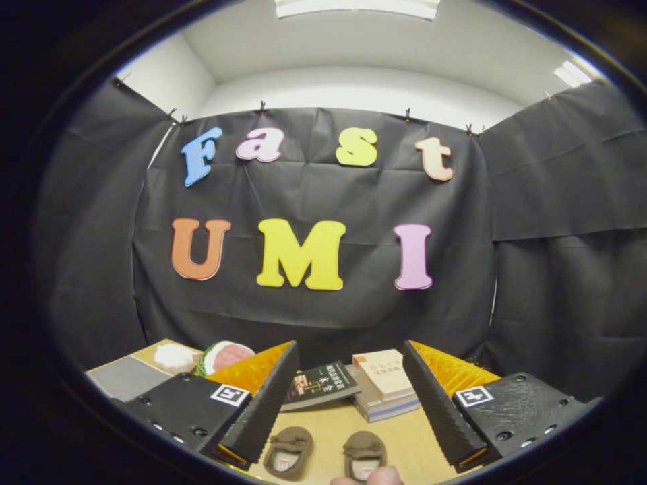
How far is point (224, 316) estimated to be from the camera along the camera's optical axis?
0.824m

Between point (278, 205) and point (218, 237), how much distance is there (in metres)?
0.316

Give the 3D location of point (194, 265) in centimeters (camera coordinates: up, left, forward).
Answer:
(-11.7, 60.6, 87.2)

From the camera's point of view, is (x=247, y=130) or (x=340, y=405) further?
(x=247, y=130)

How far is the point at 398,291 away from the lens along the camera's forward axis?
0.821m

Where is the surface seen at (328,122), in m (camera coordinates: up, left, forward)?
(0.688, 0.002, 0.937)

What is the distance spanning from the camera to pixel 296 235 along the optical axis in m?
0.873

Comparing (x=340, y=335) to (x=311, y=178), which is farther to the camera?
(x=311, y=178)

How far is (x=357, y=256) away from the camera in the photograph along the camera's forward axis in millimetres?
853

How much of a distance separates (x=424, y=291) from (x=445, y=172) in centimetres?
65.7

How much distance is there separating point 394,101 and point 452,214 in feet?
2.747

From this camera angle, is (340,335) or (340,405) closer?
(340,405)

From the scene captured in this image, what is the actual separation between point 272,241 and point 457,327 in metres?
0.924

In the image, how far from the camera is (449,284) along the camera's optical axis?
0.819 meters

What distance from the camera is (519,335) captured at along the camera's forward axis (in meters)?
0.538

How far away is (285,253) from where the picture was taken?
0.865 m

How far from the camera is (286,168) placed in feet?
2.983

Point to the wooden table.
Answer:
(327,421)
